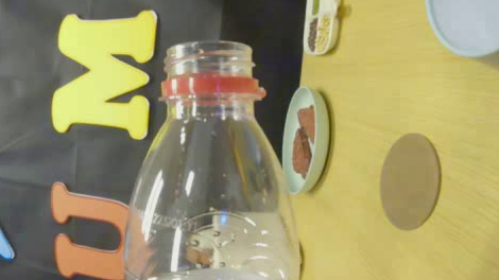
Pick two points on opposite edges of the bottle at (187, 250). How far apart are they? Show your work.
Actual size ~ 5.5 cm
Edge pixels: (125, 250), (298, 250)
Size in pixels = 298 - 125 = 173 px
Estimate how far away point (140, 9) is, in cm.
77.3
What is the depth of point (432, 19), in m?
0.13
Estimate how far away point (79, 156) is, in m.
0.90
